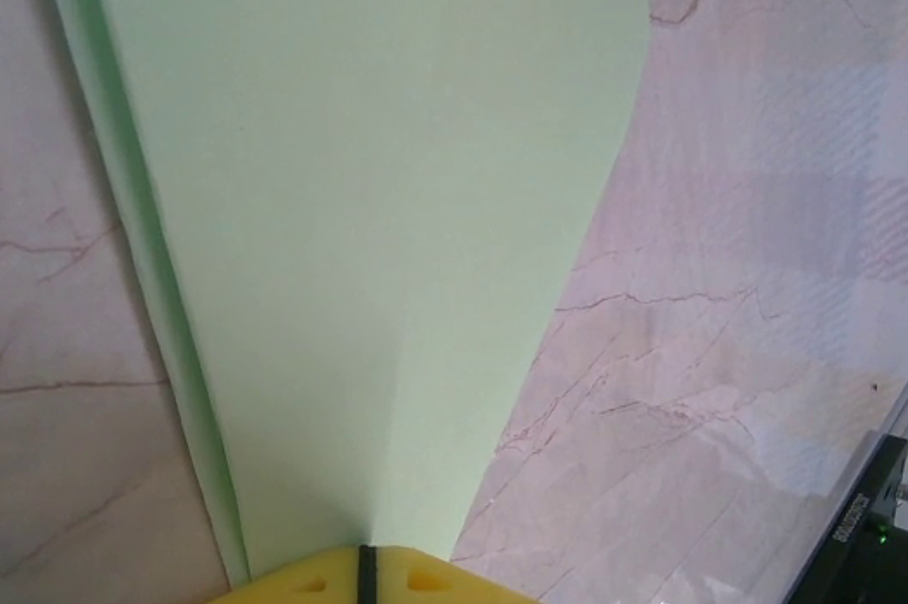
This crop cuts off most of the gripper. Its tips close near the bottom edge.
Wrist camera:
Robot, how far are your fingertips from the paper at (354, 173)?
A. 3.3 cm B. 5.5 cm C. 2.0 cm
B
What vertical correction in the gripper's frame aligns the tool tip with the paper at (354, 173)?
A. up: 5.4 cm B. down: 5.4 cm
A
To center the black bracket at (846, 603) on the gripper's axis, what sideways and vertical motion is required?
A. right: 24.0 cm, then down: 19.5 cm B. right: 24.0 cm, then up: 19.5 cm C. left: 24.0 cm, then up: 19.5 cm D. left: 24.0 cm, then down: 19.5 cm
A
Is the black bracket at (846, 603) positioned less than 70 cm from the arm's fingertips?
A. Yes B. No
A
